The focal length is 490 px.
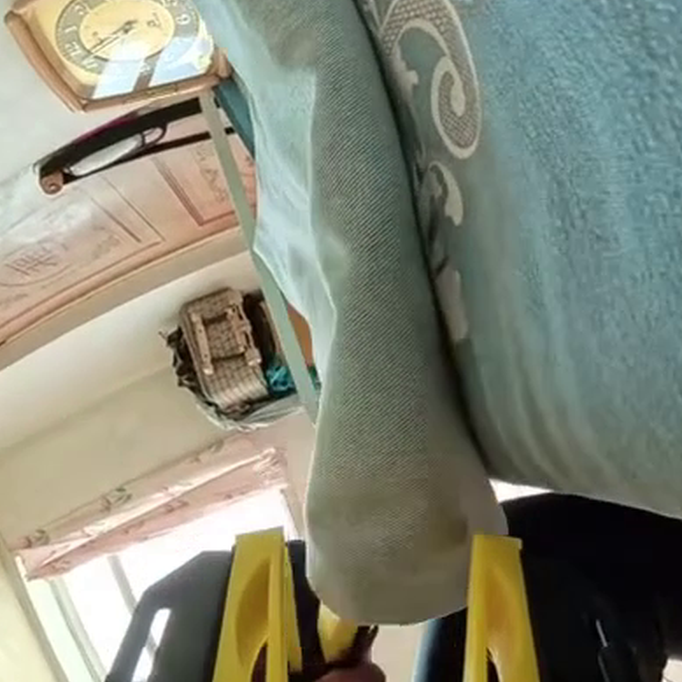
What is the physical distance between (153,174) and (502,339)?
4.985 feet

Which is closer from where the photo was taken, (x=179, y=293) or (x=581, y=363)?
(x=581, y=363)

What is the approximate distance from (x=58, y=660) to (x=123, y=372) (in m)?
2.086

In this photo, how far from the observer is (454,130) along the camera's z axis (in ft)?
0.387

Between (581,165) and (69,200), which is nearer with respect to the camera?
(581,165)

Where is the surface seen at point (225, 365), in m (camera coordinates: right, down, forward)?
(-0.479, 0.085, 2.073)

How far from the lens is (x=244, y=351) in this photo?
2065 millimetres

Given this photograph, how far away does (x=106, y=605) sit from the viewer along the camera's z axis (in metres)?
2.866

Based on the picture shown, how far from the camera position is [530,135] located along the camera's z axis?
3.31 inches

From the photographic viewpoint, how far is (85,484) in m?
2.761

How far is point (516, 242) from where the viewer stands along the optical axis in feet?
0.322

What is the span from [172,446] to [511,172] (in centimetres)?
290.3

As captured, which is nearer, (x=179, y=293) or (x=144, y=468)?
(x=179, y=293)

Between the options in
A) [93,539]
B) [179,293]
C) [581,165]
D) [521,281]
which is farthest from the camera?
[93,539]

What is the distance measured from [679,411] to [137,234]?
1828 millimetres

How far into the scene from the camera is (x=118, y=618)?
2.850 m

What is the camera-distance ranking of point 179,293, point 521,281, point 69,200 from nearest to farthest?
point 521,281 → point 69,200 → point 179,293

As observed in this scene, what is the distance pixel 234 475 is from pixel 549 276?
275.3 cm

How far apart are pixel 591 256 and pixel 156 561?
10.982ft

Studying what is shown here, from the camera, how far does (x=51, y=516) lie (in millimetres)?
2747

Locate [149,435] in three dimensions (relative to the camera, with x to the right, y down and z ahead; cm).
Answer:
(-112.3, 48.7, 277.2)

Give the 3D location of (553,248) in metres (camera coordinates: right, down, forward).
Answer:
(0.036, -0.018, 0.085)

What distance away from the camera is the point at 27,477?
110.42 inches
